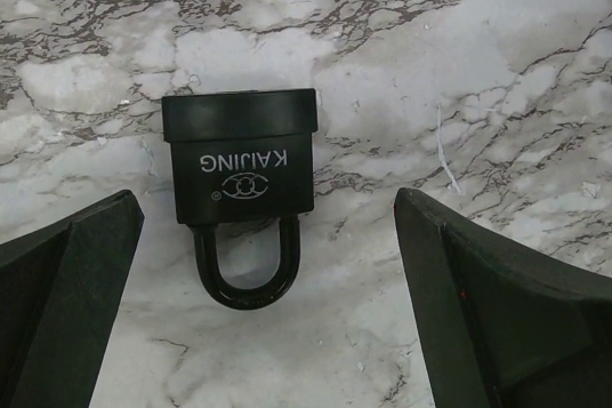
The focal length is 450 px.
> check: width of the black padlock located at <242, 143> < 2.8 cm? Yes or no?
No
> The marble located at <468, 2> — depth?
20.2 cm
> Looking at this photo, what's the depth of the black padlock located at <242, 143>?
16.0 cm
